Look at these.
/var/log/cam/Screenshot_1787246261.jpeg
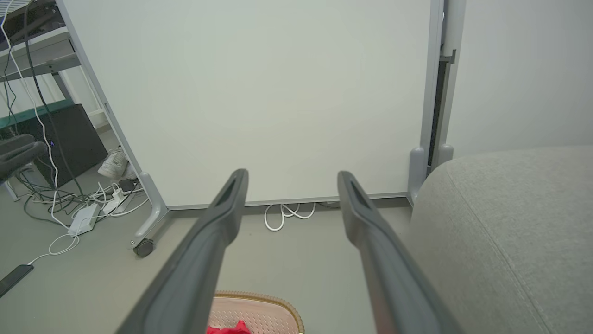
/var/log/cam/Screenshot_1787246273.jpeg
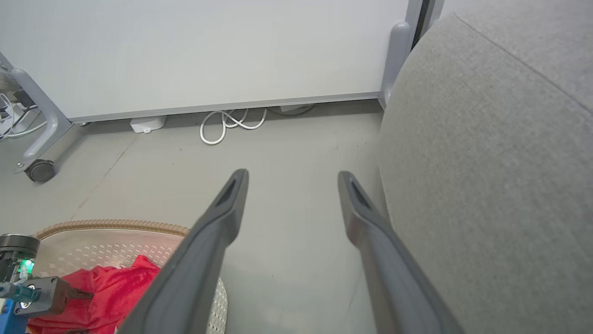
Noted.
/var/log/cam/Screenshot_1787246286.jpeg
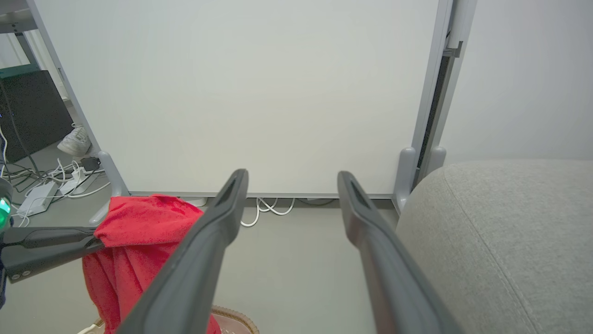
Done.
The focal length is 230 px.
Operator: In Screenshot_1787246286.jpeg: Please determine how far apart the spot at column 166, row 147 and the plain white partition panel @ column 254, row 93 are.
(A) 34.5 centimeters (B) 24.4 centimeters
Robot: (A)
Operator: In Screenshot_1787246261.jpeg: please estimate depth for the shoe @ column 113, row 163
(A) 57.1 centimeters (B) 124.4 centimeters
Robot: (B)
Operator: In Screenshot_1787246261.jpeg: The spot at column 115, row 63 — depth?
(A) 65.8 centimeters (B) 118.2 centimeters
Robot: (A)
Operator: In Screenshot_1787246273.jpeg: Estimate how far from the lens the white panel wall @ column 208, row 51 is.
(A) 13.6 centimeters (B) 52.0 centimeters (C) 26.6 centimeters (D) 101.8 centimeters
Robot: (B)
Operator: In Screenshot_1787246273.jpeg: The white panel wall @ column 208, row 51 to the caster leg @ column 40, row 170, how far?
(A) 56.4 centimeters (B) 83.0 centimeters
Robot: (A)
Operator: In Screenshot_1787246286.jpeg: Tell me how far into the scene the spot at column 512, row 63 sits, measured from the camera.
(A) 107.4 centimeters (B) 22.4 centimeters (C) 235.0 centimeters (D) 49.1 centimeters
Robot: (D)
